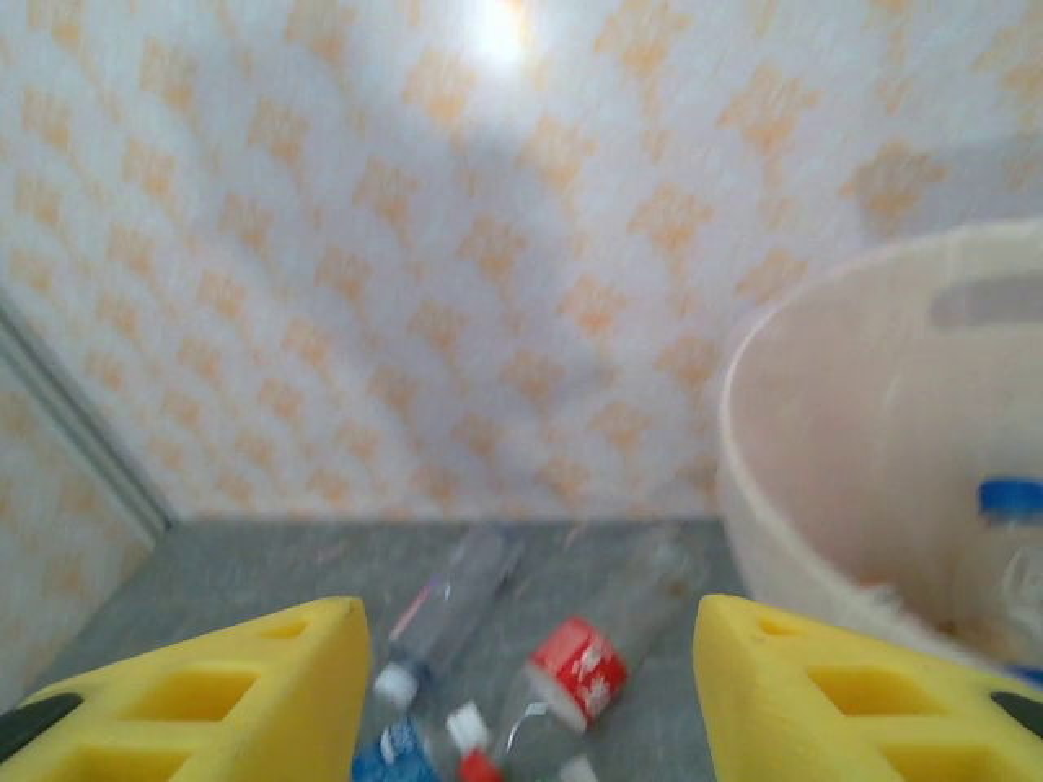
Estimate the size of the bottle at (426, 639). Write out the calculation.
Real size ≈ 18.9 cm
Endpoints: (383, 701), (505, 528)
Size in the image = √((505 − 383)² + (701 − 528)²) = 212 px
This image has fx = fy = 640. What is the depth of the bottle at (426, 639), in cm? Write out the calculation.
Distance = focal length × real size / size in the image = 640 × 18.9 / 212 = 57.1 cm
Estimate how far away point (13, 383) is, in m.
0.70
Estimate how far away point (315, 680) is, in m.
0.07
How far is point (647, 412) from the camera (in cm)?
56.6
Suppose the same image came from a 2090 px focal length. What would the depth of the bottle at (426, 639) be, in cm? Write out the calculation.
Distance = focal length × real size / size in the image = 2090 × 18.9 / 212 = 186.3 cm
